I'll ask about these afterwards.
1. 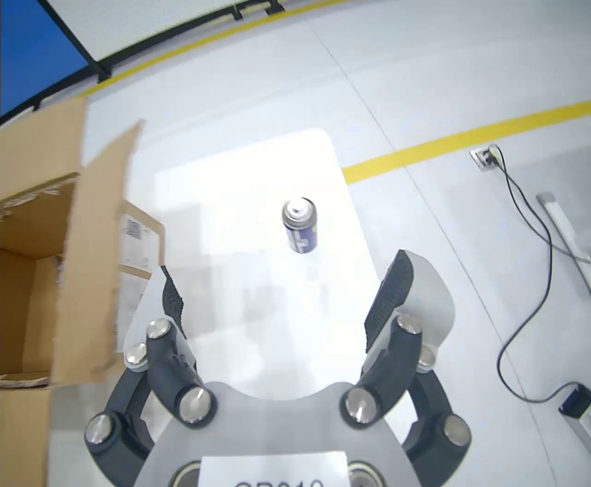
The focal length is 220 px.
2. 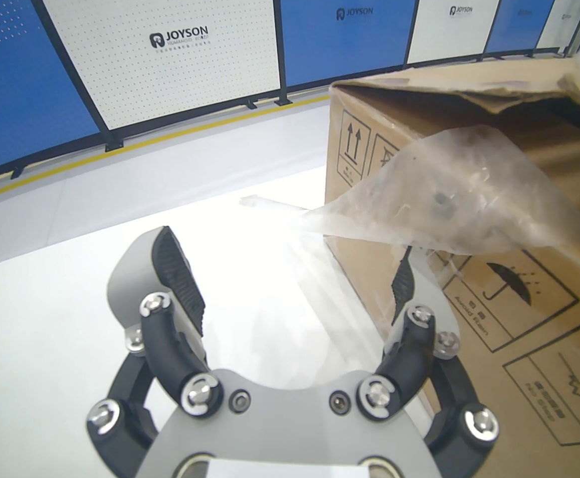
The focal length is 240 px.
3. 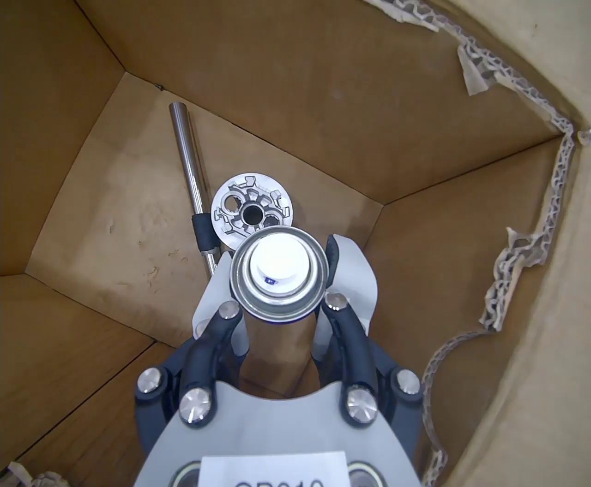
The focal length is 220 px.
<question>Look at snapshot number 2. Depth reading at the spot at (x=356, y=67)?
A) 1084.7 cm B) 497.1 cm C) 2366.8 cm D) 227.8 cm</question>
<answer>D</answer>
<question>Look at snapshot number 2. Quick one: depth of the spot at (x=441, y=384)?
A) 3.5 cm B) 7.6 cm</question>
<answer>B</answer>
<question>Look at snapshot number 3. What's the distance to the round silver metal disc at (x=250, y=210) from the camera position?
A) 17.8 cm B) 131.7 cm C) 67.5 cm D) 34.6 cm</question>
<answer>A</answer>
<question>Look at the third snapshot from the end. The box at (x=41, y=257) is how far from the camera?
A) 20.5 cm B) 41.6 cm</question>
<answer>B</answer>
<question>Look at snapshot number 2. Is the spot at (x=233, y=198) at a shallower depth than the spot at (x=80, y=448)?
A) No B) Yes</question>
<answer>A</answer>
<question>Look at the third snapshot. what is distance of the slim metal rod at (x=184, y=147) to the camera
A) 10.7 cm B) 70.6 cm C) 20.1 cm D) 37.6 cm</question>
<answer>C</answer>
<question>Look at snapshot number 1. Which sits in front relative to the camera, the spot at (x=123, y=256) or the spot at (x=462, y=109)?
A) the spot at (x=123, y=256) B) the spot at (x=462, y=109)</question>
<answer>A</answer>
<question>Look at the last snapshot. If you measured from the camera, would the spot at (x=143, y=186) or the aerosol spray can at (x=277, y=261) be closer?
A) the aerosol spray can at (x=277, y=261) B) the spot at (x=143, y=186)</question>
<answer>A</answer>
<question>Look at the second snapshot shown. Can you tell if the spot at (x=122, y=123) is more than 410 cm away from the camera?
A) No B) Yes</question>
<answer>A</answer>
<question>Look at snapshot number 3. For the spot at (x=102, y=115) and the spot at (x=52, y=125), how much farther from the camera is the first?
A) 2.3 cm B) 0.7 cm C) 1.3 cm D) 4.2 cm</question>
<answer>D</answer>
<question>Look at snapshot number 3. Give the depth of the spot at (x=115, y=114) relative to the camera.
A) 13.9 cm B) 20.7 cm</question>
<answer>B</answer>
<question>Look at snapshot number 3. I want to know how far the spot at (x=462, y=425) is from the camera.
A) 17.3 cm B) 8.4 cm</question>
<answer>B</answer>
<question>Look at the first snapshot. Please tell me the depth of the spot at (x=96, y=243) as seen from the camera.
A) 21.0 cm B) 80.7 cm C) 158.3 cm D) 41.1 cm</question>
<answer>A</answer>
